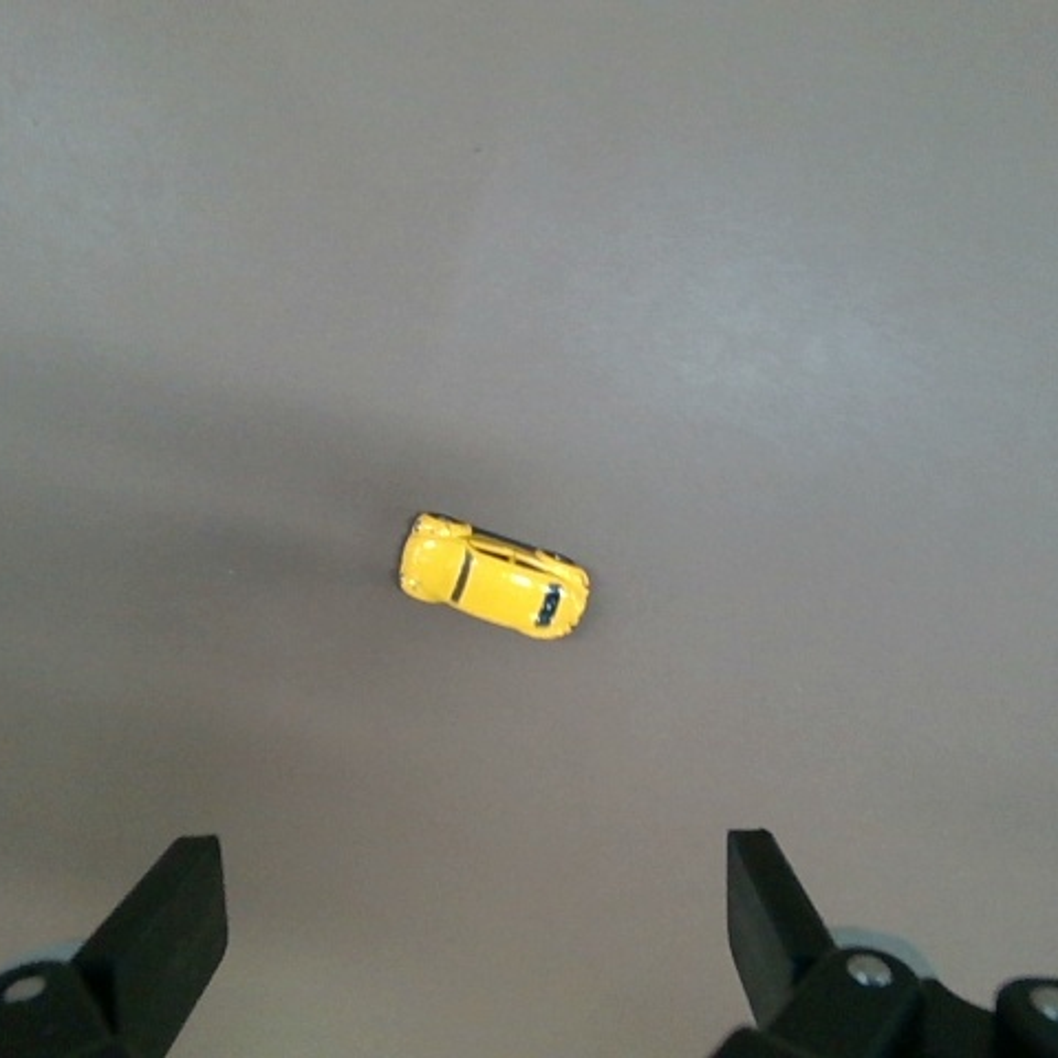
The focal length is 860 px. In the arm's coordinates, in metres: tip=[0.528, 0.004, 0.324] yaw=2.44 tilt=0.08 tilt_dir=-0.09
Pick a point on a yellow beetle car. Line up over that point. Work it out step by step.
Yellow beetle car: at (516, 585)
Where the gripper would land: (545, 547)
Error right in the picture ≈ -0.015 m
Error up in the picture ≈ -0.015 m
Picture right, in the arm's axes = (cos(yaw), sin(yaw)) = (cos(2.44), sin(2.44)) = (-0.764, 0.645)
Picture up, in the arm's axes = (-sin(yaw), cos(yaw)) = (-0.645, -0.764)
Move = error right * picture right + error up * picture up = -0.015 * (-0.764, 0.645) + (-0.015) * (-0.645, -0.764) = (0.021, 0.002) m
New position = tip + move = (0.528, 0.004) + (0.021, 0.002) = (0.549, 0.006) m
Length of the move = sqrt(0.021^2 + 0.002^2) = 0.021 m
Lined up already (within 0.02 m)? 0.021 >= 0.02, so no
